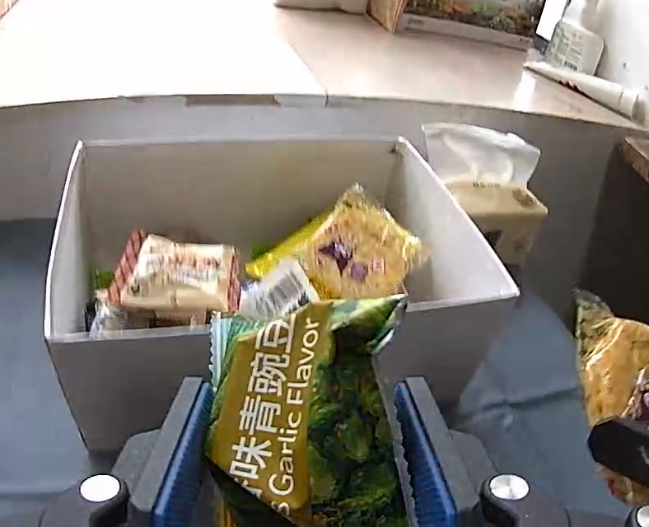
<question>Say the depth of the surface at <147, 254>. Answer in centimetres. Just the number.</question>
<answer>31.0</answer>
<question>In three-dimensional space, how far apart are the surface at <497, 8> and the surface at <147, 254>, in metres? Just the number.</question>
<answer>0.783</answer>
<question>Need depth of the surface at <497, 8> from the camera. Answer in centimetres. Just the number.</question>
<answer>78.8</answer>
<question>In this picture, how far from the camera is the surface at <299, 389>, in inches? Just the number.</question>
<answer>4.0</answer>
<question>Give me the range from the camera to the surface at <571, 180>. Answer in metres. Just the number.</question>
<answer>0.680</answer>
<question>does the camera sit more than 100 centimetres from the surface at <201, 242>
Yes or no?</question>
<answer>No</answer>
